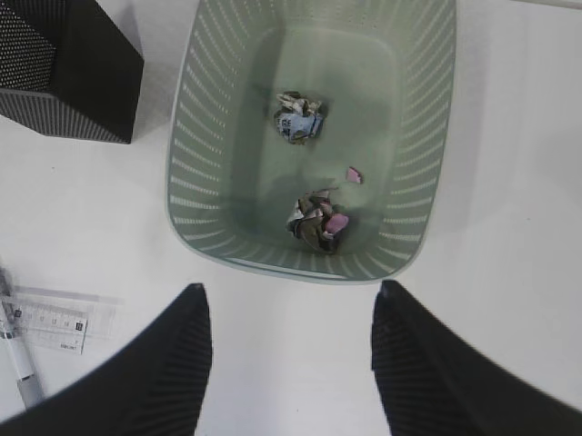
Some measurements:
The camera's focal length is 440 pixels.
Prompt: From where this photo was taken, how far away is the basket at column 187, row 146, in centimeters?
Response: 28.2

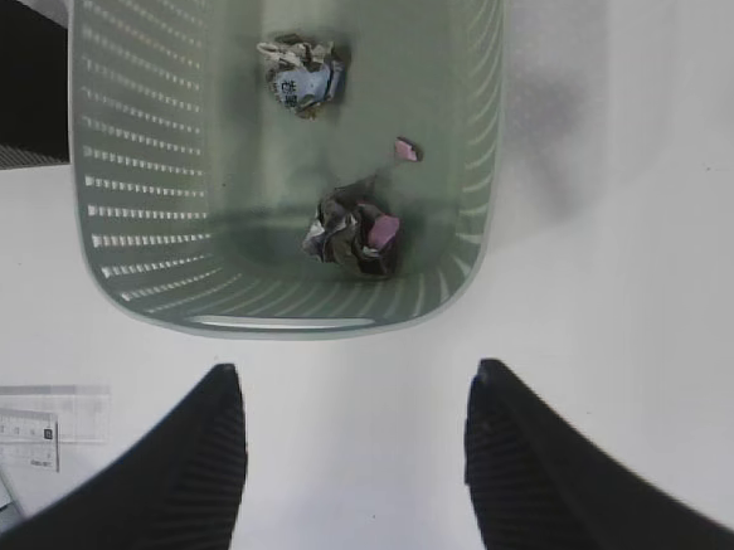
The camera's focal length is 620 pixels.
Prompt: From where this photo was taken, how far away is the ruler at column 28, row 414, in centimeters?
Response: 31.9

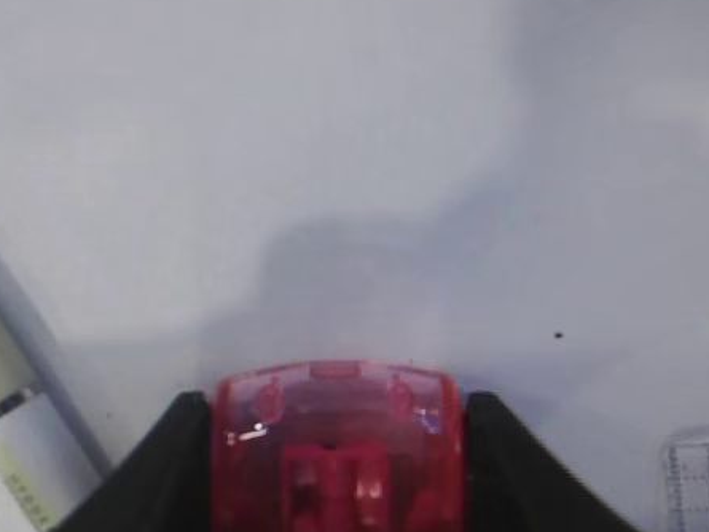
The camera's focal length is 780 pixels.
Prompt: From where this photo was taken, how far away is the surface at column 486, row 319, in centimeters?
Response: 12.5

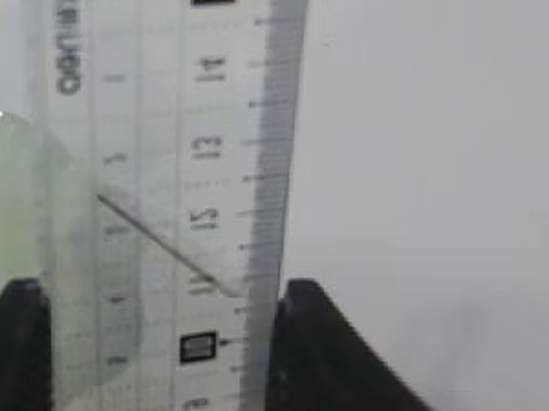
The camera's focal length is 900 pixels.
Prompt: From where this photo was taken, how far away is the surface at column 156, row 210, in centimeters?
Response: 11.0

